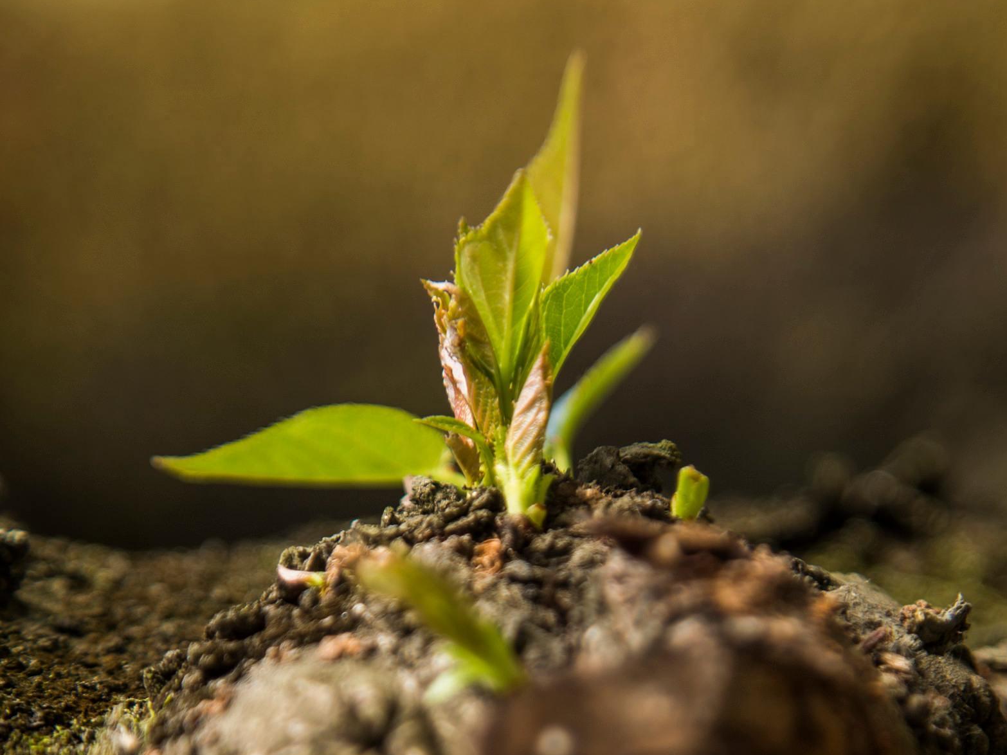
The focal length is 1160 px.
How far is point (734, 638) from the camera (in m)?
0.11
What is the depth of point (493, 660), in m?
0.12
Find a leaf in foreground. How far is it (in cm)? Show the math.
Pixel: (324, 450)
Edges: (154, 462), (442, 442)
Apparent size = sqrt((442 - 154)**2 + (462 - 442)**2) = 289 px
True size ~ 3.6 cm
Depth = focal length * true size / apparent size = 1160 * 3.6 / 289 = 14.4 cm
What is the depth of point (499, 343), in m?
0.16
